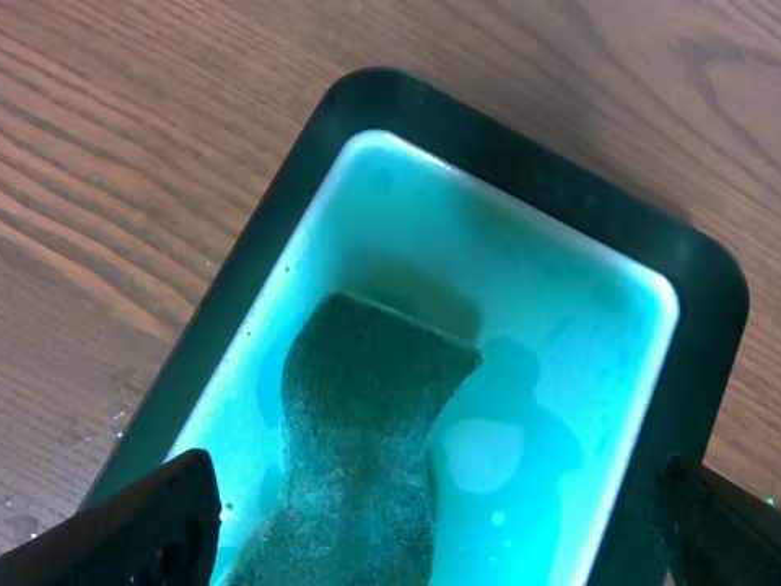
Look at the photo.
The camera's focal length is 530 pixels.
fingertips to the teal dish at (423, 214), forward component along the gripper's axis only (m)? 0.151 m
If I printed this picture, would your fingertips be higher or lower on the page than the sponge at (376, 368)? Lower
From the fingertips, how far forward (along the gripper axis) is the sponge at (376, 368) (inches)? 3.3 in
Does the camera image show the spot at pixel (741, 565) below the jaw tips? Yes
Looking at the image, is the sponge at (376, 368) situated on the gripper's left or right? Left
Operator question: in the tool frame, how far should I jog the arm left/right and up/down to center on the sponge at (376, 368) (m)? Left 0.021 m; down 0.033 m
